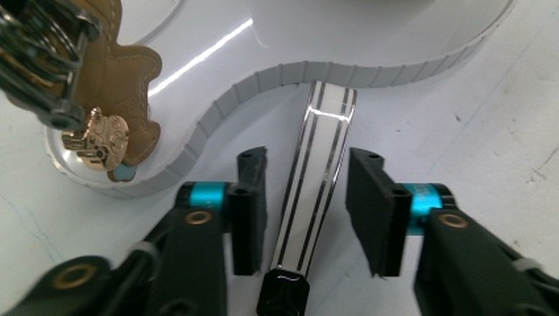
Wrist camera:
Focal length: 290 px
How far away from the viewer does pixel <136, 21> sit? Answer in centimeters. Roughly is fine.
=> 13
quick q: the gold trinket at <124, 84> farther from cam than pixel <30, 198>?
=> no
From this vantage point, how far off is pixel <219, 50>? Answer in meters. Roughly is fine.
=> 0.12
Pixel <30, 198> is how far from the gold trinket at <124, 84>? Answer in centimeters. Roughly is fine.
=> 8
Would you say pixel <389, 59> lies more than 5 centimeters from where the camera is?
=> yes
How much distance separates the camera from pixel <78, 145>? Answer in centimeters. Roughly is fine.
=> 7
